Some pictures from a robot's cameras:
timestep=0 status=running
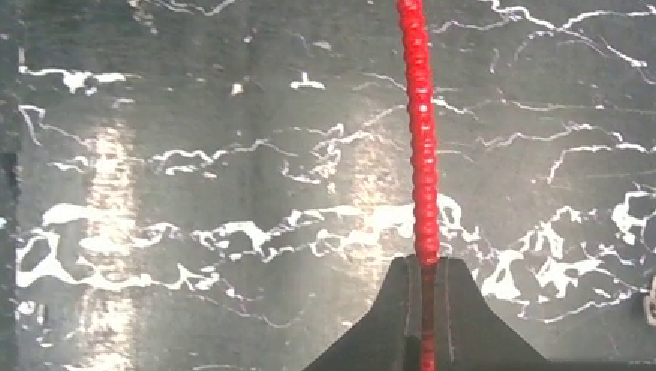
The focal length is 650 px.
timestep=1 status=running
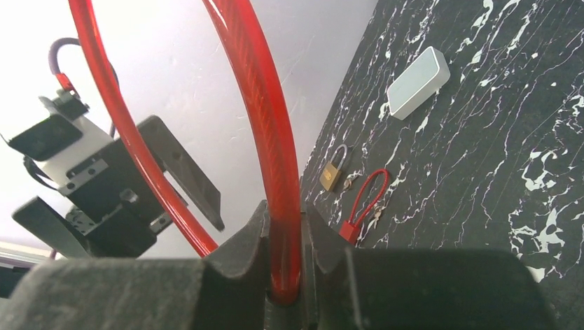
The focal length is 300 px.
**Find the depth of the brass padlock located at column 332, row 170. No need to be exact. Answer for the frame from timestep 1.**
64 cm

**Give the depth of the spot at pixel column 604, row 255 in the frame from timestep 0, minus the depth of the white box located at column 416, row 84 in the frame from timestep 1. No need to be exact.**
-11 cm

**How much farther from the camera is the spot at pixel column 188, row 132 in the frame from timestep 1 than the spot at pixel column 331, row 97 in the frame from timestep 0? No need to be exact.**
46 cm

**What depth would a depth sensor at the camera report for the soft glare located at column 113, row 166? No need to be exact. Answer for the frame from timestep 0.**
33 cm

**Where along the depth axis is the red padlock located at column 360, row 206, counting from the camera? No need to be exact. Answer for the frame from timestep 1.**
53 cm

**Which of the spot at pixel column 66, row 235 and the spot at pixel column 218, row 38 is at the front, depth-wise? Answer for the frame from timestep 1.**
the spot at pixel column 66, row 235

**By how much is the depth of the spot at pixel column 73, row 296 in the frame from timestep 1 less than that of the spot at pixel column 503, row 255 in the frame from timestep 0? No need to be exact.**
32 cm

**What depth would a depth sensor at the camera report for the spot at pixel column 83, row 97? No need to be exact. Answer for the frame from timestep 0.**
33 cm

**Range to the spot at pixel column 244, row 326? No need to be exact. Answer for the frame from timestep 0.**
34 cm

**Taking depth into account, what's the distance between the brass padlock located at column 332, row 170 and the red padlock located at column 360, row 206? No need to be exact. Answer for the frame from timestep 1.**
13 cm

